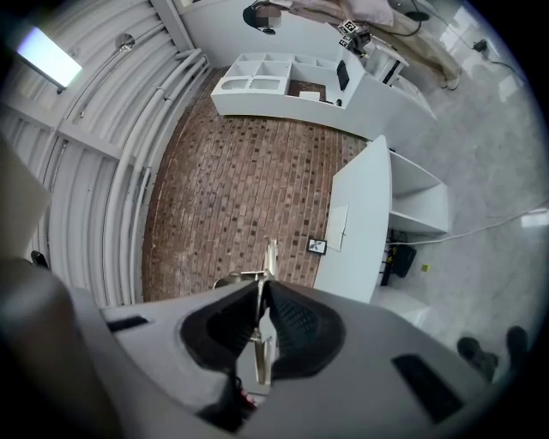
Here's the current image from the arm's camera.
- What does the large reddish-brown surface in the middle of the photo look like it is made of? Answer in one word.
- Brick
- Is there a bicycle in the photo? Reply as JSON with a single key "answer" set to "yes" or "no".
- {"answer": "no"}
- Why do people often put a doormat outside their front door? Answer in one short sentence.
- It lets people wipe dirt and water off their footwear before going inside.
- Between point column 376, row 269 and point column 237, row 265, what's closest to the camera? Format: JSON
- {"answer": "point column 376, row 269"}
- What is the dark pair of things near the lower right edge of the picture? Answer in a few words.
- A pair of dark shoes
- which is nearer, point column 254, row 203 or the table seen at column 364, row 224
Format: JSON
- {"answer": "table seen at column 364, row 224"}
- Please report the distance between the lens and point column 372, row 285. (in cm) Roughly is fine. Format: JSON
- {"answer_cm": 38}
